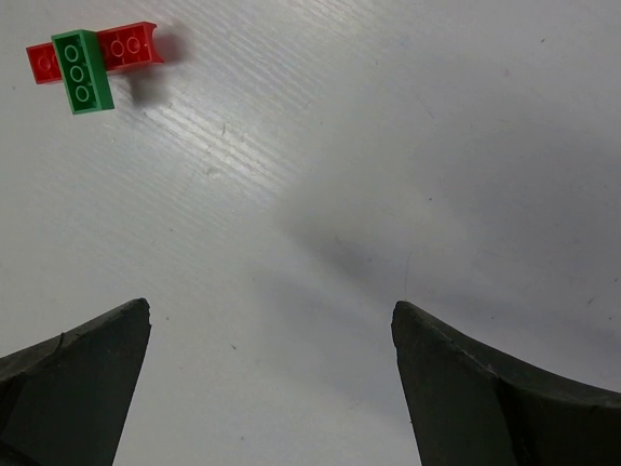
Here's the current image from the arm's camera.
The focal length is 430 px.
i want the red lego near 127,48 where the small green square plastic brick near 77,49 is. how far left/right, up/down and forward/back in camera terms? Use centimetres. Count right and down and forward as positive.
=> -2.0, 0.2, -0.3
Is the measured width of the small green square plastic brick near 77,49 above 0.8 cm?
=> Yes.
what sideways direction should the small red plastic brick near 41,54 move in to be centred in the image horizontally?
=> right
